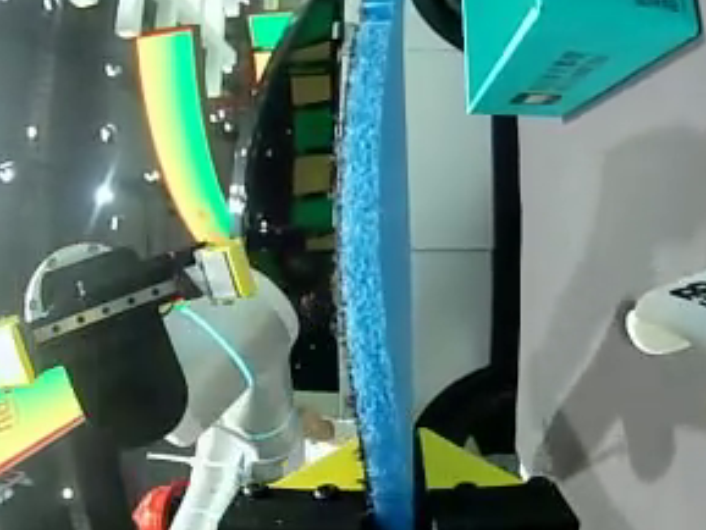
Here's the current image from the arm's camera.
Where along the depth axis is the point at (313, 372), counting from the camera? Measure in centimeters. I'd estimate 274.7 centimeters.
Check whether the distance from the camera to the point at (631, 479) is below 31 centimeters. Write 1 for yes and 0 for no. 0
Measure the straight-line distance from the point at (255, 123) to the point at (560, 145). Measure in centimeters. roughly 225.6 centimeters
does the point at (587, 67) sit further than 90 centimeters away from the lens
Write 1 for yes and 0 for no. 0
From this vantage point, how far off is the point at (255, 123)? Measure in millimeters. It's 2704 millimeters away.
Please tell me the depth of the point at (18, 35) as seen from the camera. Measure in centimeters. Looks like 466.1 centimeters.
